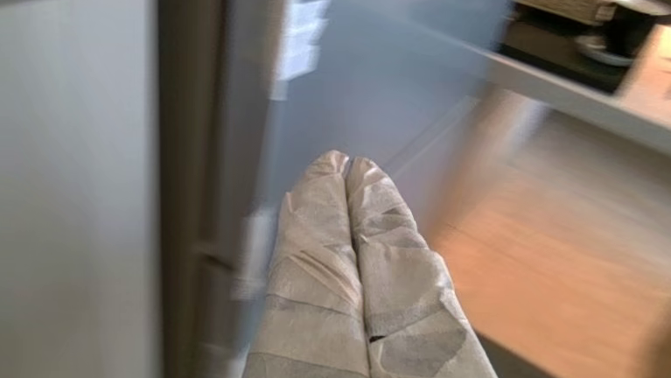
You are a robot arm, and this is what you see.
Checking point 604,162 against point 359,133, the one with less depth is point 359,133.
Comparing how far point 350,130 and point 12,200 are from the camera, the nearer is point 12,200.
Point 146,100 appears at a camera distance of 0.391 m.
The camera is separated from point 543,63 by 0.987 m.
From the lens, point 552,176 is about 2.345 m away.
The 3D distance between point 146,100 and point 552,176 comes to 2.187 m.
